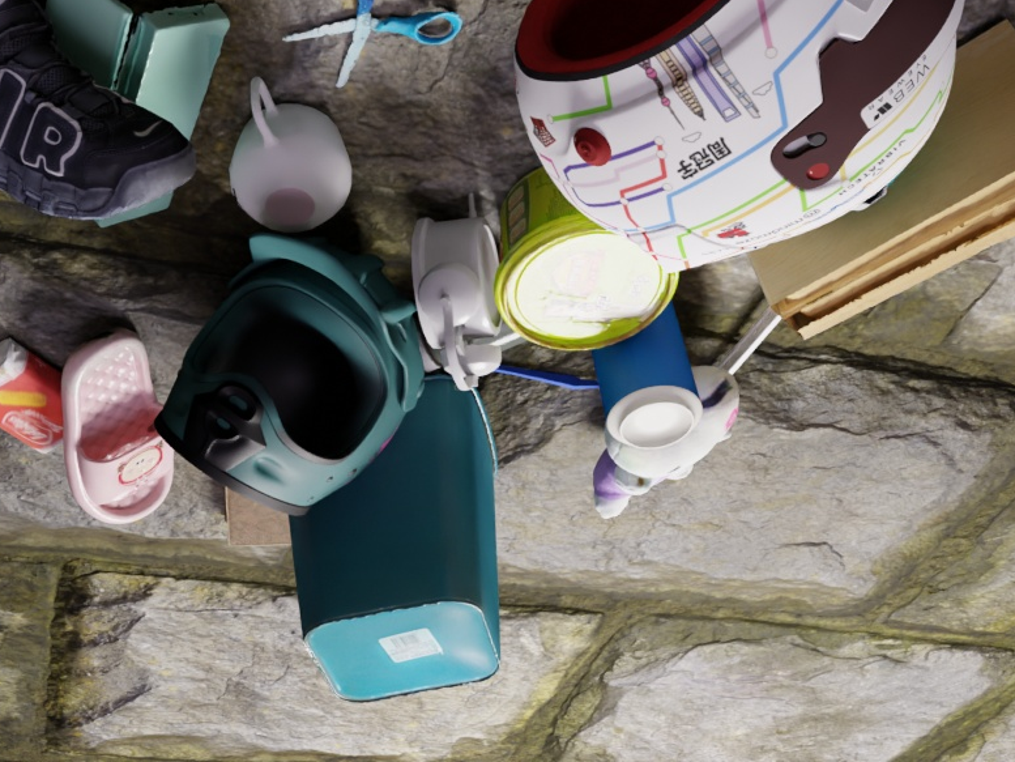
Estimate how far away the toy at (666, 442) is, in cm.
112.7
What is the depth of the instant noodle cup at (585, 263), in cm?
96.1
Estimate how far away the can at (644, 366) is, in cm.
102.5
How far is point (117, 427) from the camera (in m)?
1.054
